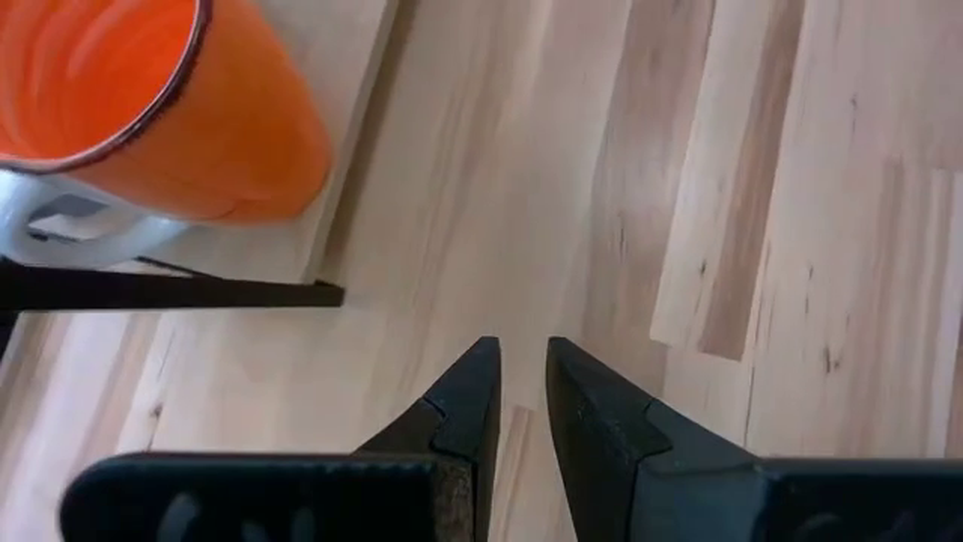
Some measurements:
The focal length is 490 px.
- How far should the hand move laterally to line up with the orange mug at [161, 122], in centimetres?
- Left by 9.6 cm.
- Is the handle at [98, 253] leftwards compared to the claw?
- Yes.
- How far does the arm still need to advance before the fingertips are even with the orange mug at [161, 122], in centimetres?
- Around 3.8 cm.
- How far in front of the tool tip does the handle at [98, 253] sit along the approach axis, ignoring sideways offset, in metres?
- Around 0.083 m.
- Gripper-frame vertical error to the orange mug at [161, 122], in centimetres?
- Up by 5.0 cm.
